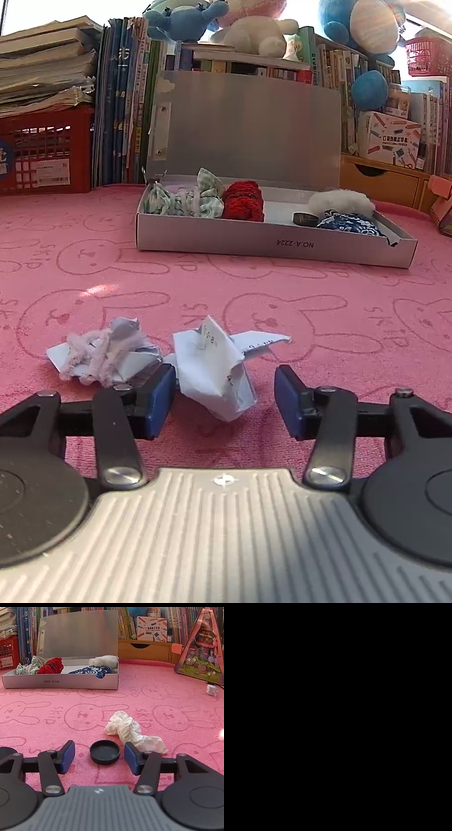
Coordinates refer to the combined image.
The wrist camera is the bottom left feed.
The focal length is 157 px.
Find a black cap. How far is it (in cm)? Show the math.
Pixel: (104, 751)
Edges: (89, 753), (119, 751)
Apparent size = sqrt((119 - 89)**2 + (753 - 751)**2) = 30 px
Actual size ~ 3.3 cm
Depth = focal length * actual size / apparent size = 157 * 3.3 / 30 = 17.3 cm
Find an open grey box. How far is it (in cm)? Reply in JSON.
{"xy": [60, 682], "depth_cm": 33.7}
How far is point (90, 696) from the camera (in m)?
0.307
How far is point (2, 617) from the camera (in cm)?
49.2
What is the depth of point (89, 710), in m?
0.256
